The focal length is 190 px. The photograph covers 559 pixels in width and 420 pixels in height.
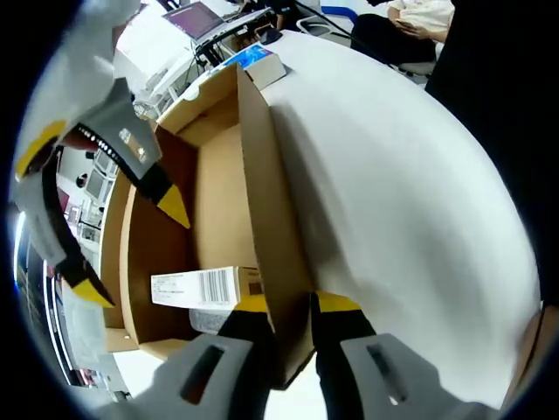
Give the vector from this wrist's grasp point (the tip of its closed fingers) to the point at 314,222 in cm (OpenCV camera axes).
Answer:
(2.4, -4.1, 3.9)

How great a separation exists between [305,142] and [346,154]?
0.05 meters

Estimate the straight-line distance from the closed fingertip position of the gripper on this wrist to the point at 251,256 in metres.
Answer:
0.06

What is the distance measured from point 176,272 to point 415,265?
9.46 inches

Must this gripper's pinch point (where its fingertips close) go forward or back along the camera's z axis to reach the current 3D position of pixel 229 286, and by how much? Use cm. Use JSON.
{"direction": "back", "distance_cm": 2.5}

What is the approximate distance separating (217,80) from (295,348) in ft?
0.92

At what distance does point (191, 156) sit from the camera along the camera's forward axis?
26.7cm

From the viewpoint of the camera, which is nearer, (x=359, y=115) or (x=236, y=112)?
(x=359, y=115)

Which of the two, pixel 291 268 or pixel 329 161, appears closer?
pixel 291 268

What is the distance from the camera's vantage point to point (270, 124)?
205mm

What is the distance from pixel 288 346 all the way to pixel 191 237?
191 mm

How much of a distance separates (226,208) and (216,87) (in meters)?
0.17

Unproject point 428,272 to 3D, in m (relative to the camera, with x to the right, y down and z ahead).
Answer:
(0.112, 0.049, 0.113)

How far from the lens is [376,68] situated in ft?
0.66

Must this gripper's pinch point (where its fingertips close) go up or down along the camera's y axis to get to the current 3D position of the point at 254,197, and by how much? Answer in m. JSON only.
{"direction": "up", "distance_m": 0.058}

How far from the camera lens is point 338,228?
0.15 metres

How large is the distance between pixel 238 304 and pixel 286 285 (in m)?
0.03

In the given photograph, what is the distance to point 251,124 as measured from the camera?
135mm

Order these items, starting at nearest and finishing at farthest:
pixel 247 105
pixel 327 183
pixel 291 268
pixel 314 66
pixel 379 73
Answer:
pixel 291 268 < pixel 247 105 < pixel 327 183 < pixel 379 73 < pixel 314 66

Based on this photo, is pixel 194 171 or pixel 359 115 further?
pixel 194 171

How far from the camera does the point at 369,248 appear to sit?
13.9 cm

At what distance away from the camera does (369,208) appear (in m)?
0.15

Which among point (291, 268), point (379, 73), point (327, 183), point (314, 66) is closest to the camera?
point (291, 268)

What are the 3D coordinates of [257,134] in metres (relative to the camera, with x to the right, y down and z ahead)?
(-0.027, -0.063, 0.139)

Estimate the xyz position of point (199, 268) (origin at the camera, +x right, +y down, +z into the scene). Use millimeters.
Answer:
(-107, 66, 192)

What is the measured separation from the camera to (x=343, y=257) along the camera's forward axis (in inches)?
5.69

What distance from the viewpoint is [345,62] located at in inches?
8.98
